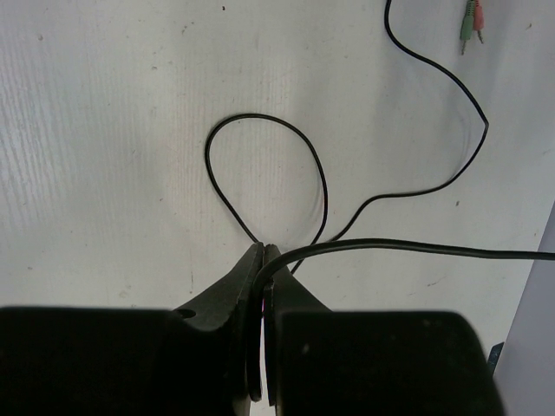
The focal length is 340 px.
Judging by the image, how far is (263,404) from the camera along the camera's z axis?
0.080 meters

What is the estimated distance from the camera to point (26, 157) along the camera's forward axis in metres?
0.219

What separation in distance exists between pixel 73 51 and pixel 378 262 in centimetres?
34.2

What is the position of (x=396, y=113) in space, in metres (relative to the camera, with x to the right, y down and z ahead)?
(0.117, -0.098, 0.333)

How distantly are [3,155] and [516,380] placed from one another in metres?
0.776

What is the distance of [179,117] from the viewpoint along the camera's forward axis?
0.823 ft

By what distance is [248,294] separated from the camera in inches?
3.57

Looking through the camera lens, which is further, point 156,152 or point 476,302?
point 476,302

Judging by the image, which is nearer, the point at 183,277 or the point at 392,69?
the point at 183,277

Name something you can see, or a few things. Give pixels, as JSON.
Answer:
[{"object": "cord", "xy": [390, 245]}]

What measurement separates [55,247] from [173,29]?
0.176m

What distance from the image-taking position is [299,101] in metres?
0.286

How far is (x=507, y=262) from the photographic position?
0.508m

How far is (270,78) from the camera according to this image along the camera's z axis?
0.270 m

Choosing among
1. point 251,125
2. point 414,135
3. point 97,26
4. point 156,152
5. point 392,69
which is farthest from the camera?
point 414,135

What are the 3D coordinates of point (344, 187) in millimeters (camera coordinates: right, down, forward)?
(66, -25, 335)

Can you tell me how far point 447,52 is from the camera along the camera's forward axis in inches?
13.14

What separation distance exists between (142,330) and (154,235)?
254 millimetres
